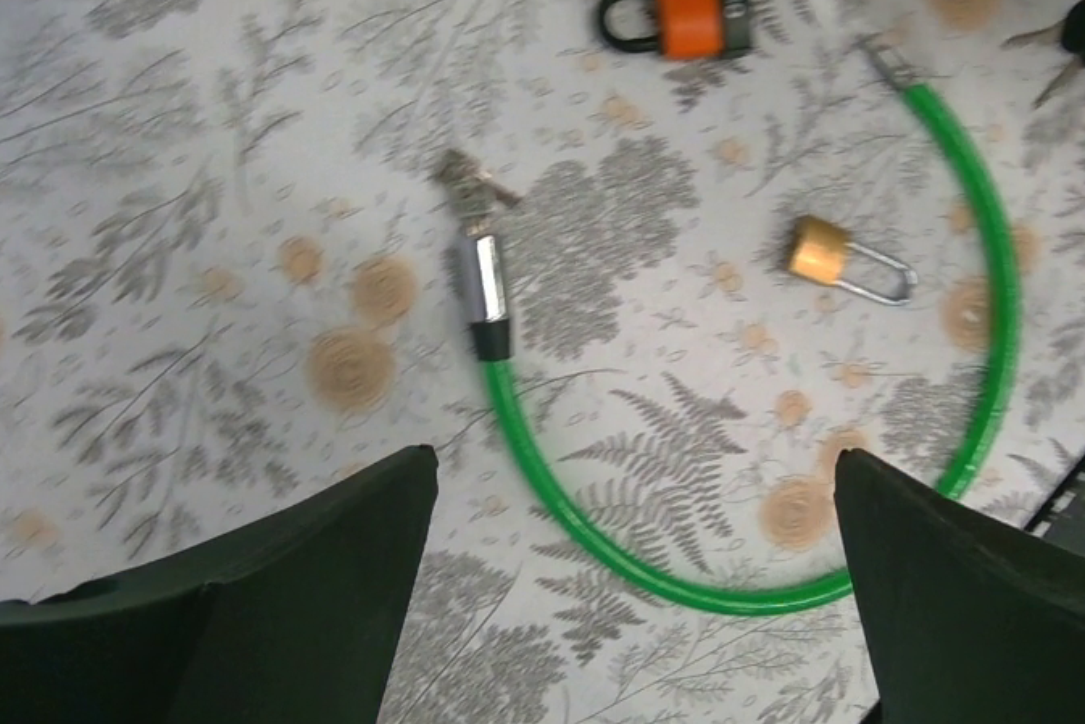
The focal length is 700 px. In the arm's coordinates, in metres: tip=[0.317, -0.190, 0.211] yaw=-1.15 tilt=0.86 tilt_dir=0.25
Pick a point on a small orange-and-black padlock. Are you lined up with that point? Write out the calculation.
Small orange-and-black padlock: pixel (695, 16)
Going straight down, the gripper lands at: (563, 395)
Gap right in the image ≈ 0.059 m
Gap up in the image ≈ 0.175 m
Image right, in the arm's axes = (cos(yaw), sin(yaw)) = (cos(-1.15), sin(-1.15)) = (0.408, -0.913)
Image up, in the arm's axes = (-sin(yaw), cos(yaw)) = (0.913, 0.408)
Move = gap right × image right + gap up × image up = 0.059 × (0.408, -0.913) + 0.175 × (0.913, 0.408) = (0.184, 0.018) m
Target = tip + move = (0.317, -0.190) + (0.184, 0.018) = (0.501, -0.172) m
Distance to move = √(0.184² + 0.018²) = 0.185 m
Lined up (within 0.02 m)? 0.185 ≥ 0.02, so no
